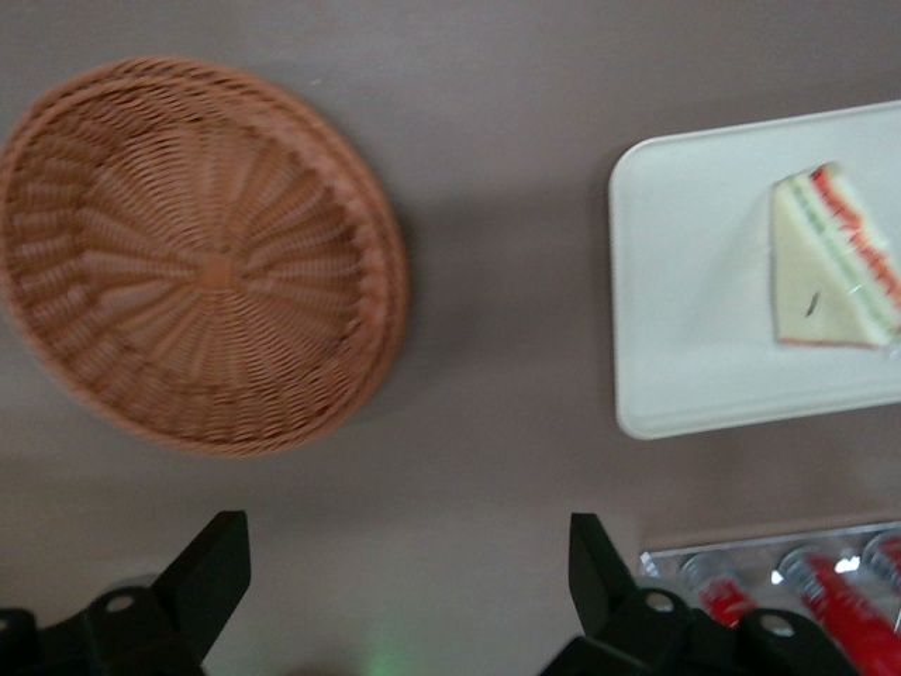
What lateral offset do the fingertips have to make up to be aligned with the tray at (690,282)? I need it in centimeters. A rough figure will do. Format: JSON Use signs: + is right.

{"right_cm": 21}

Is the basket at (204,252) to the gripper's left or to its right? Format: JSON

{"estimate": "left"}

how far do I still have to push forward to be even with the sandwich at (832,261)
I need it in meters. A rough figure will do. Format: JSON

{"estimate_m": 0.25}

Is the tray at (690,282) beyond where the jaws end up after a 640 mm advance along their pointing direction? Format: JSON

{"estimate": false}

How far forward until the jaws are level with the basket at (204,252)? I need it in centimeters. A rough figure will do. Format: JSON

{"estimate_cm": 28}

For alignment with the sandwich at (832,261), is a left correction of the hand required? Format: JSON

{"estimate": false}

